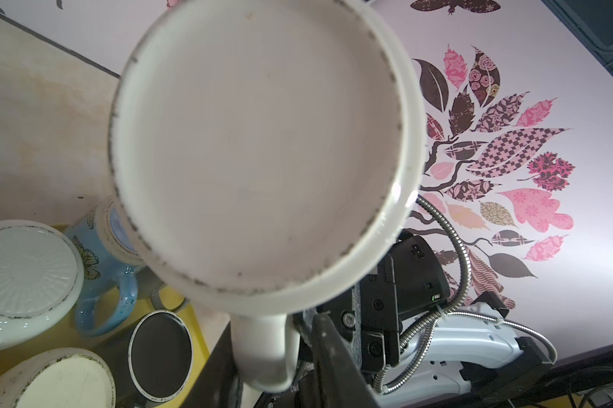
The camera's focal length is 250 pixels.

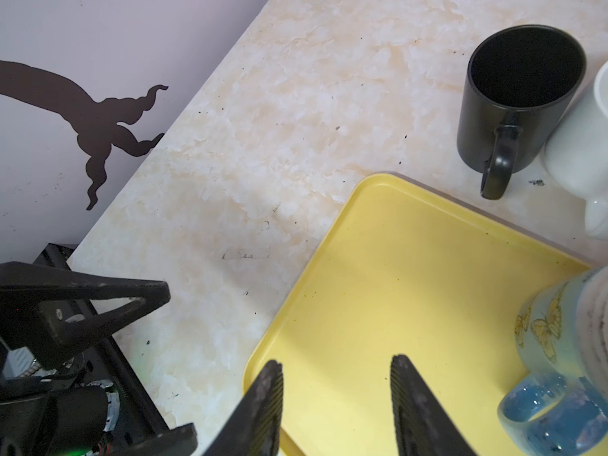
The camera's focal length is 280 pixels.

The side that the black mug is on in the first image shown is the left.
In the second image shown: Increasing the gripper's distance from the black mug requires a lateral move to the left.
